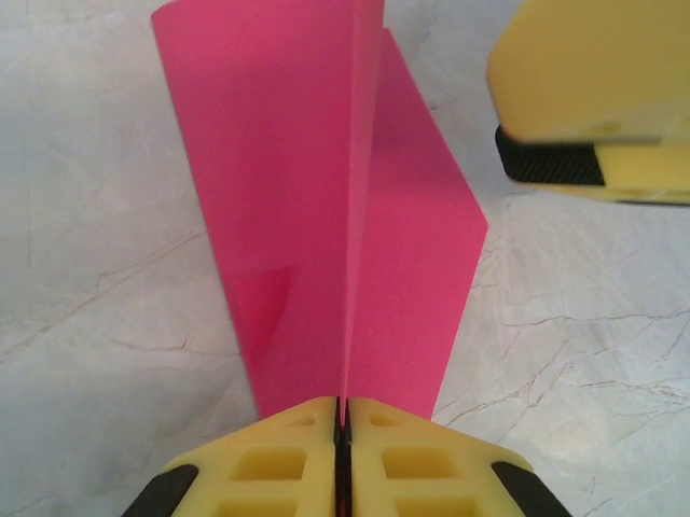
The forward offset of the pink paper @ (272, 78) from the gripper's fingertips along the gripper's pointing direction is 4 inches.
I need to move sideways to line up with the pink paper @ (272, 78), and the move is 1 inch left.
